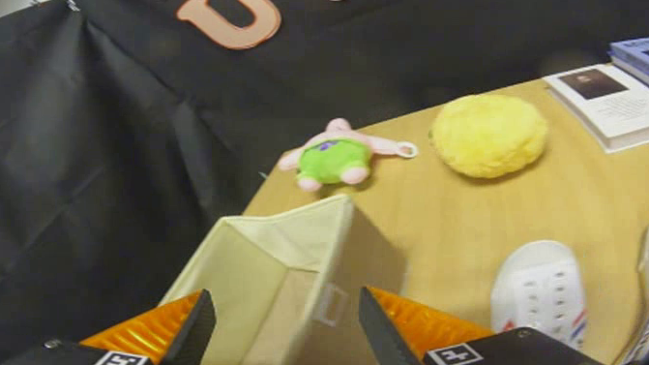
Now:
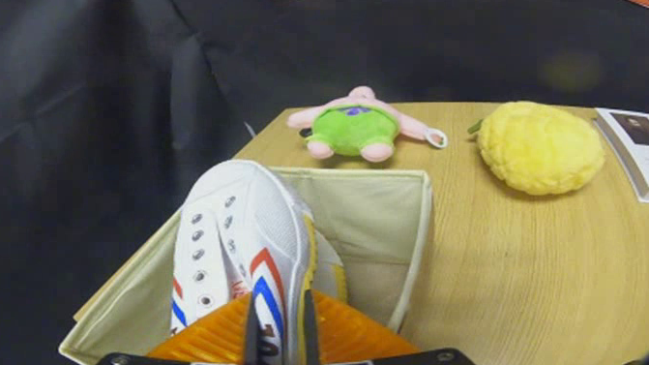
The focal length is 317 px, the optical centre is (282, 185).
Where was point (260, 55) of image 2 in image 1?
[249, 108]
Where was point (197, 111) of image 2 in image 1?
[210, 168]
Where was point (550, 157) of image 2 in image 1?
[489, 142]
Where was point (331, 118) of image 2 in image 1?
[309, 156]
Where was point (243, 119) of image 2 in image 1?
[254, 168]
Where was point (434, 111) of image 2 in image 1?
[403, 124]
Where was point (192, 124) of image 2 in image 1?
[211, 181]
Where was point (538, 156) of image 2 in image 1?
[475, 146]
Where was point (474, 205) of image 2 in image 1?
[443, 200]
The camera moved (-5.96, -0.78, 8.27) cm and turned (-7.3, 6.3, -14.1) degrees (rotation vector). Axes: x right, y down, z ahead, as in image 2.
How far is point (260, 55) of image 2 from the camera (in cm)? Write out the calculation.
In image 1: (249, 108)
Lens distortion: too large to triangulate
Depth by eye ≈ 81.4 cm
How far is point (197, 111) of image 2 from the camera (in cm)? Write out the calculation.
In image 1: (210, 168)
Lens distortion: too large to triangulate
Depth by eye ≈ 97.1 cm
